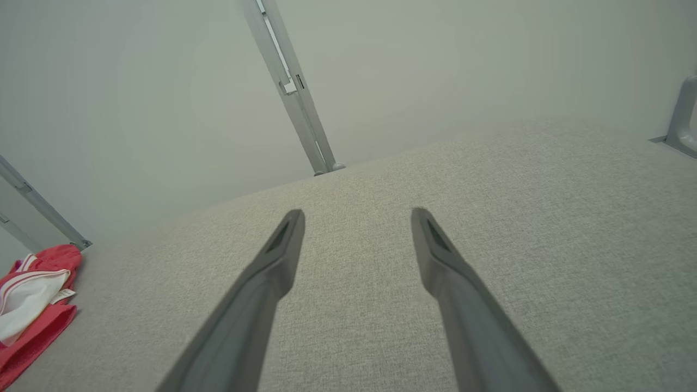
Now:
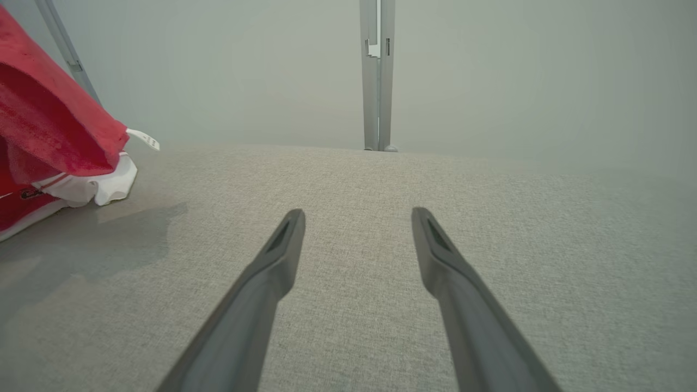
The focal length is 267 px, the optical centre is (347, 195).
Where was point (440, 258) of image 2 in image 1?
on the gripper
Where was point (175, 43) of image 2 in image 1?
[111, 137]
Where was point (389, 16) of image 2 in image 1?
[291, 56]
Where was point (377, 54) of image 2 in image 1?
[293, 89]
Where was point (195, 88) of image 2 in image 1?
[143, 170]
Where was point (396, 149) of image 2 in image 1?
[343, 165]
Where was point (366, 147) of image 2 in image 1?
[316, 172]
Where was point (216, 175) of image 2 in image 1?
[175, 247]
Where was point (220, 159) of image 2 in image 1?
[177, 231]
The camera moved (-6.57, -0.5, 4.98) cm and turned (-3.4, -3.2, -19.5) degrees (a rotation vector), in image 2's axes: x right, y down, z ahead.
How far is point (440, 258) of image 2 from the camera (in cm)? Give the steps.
Same point in image 1: it moves with the camera, so can't triangulate
Depth ≈ 8.1 cm
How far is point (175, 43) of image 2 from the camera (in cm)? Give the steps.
Same point in image 1: (111, 137)
Lens distortion: too large to triangulate
Depth ≈ 70.6 cm
